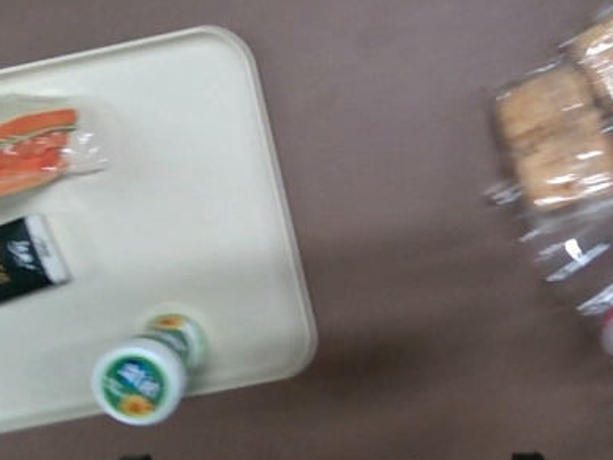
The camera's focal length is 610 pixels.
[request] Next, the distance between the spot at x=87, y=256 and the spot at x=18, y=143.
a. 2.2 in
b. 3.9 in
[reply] b.
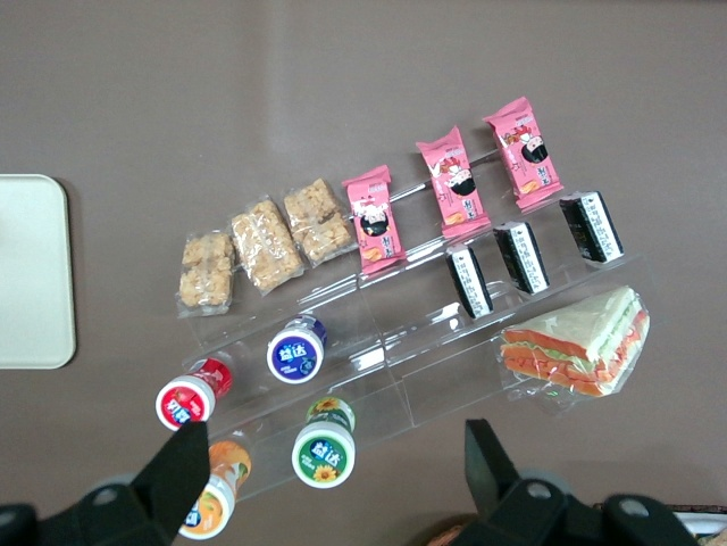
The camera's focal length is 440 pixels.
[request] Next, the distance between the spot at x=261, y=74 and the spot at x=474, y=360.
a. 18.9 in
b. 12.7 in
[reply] a.
